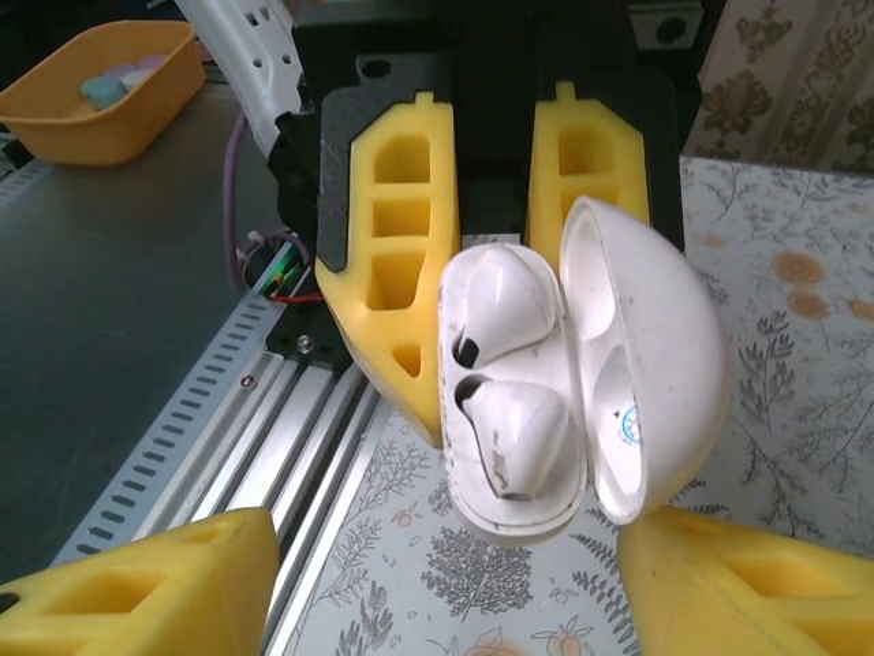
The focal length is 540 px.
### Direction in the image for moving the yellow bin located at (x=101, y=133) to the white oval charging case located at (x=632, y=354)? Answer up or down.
down

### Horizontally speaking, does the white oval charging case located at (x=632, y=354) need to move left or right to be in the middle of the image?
left

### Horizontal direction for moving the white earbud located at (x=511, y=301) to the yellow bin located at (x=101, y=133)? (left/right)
left

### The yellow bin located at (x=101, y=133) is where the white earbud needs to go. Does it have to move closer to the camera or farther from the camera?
farther

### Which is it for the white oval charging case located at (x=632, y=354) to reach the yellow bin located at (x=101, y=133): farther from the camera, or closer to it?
farther

